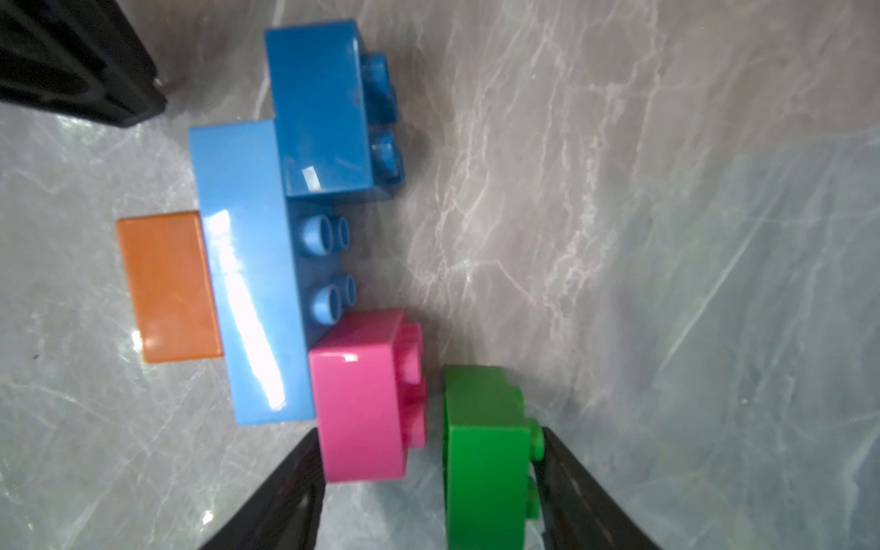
Before I do anything, I need to know how wide the orange brick at 168,286 is.
1.9 centimeters
From end to end, how long is the orange brick at 168,286?
3.2 centimeters
How far is the light-blue brick at 248,271 to the green brick at 482,452?
6.7 centimeters
